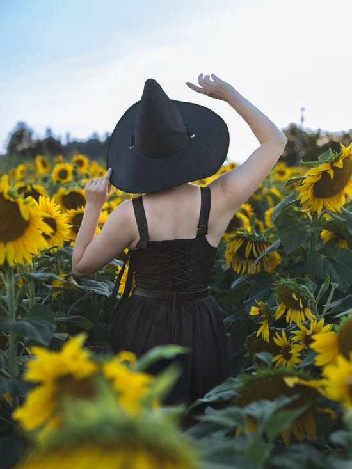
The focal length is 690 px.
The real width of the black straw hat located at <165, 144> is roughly 41 cm.
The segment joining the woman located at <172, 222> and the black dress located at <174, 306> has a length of 28 cm.
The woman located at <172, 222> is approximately 47 cm in width.
